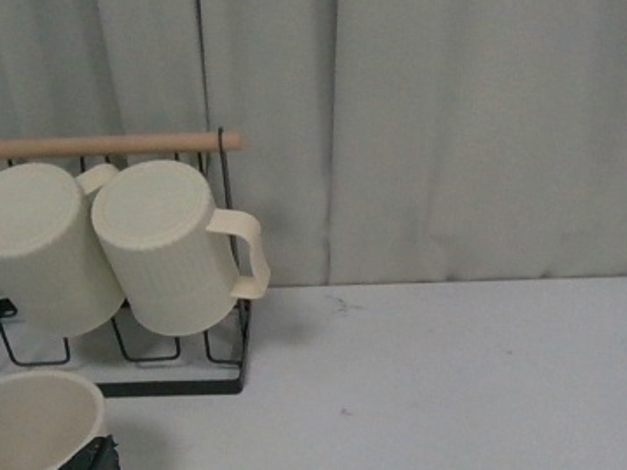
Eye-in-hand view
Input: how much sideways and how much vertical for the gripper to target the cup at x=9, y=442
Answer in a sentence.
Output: Slide 18.6 centimetres left and 20.8 centimetres down.
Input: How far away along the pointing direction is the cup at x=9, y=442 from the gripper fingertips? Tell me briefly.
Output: 22.3 centimetres from the fingertips.
